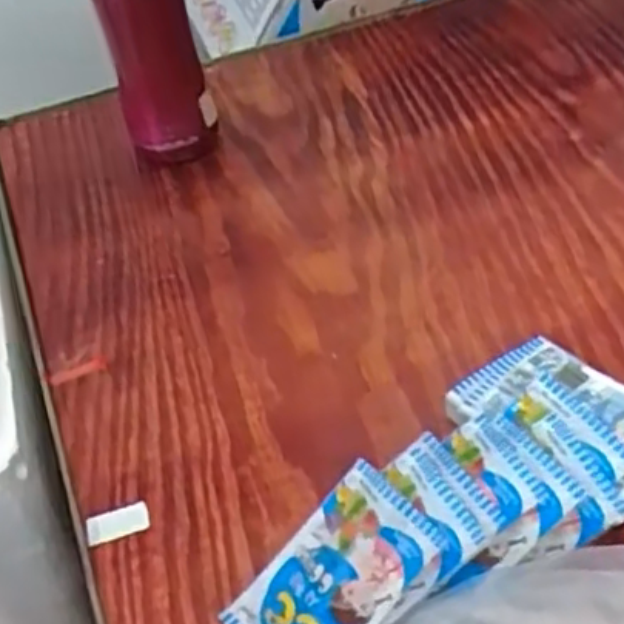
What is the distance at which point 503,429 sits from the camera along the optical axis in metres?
0.46

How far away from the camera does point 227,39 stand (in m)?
0.96

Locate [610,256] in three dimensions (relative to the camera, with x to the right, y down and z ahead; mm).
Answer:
(192, -36, 583)

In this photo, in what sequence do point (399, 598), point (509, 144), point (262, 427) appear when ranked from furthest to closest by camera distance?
1. point (509, 144)
2. point (262, 427)
3. point (399, 598)

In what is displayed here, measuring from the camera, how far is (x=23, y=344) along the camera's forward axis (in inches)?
23.36

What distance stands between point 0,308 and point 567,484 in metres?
0.38

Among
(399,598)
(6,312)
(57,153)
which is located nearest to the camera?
(399,598)

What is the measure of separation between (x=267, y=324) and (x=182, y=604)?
18.2 cm

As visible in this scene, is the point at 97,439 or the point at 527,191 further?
the point at 527,191

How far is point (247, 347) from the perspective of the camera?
1.870 ft

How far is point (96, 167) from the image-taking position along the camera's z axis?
779 mm

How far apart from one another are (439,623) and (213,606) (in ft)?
0.38

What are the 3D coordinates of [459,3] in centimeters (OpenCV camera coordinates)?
(14.0, -29.2, 86.2)

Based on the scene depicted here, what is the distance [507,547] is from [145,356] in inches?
9.69

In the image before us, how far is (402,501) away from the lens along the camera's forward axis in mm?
432

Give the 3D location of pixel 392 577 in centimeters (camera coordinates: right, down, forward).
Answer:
(3.6, 12.0, 41.3)

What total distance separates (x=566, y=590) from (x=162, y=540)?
0.688 ft

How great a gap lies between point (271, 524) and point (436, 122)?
38.0cm

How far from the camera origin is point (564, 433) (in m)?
0.46

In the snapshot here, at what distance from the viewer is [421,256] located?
0.61 meters

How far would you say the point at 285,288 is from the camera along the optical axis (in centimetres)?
60.4

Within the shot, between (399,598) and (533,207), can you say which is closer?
(399,598)

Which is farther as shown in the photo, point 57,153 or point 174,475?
point 57,153
